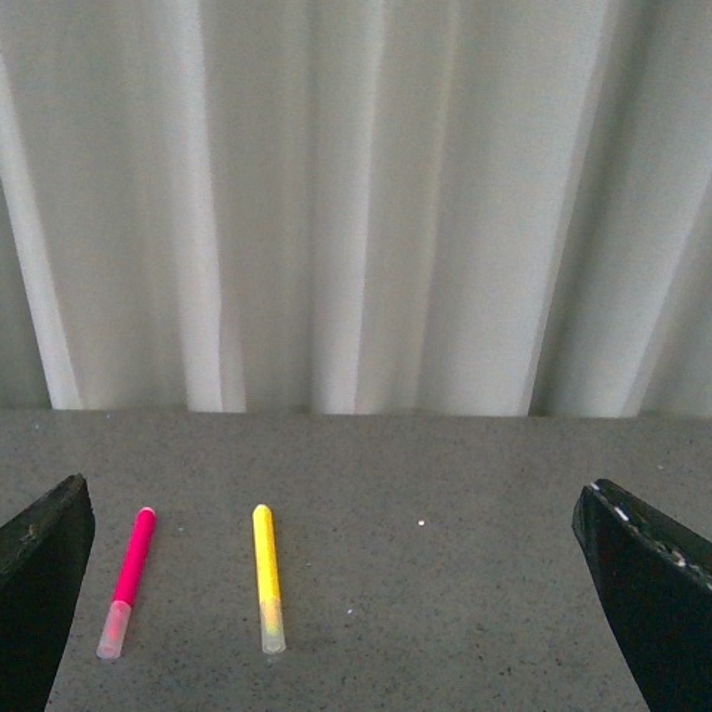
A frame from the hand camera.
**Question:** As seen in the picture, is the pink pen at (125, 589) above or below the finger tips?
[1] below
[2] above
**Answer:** [1] below

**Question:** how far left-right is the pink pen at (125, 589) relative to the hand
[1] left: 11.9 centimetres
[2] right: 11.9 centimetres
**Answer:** [1] left: 11.9 centimetres

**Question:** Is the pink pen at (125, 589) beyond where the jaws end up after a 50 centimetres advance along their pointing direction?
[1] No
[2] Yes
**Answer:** [1] No

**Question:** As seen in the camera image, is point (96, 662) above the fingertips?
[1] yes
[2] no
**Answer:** [2] no

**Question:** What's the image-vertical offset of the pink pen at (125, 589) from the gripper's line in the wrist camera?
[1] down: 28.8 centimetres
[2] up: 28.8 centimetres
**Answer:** [1] down: 28.8 centimetres

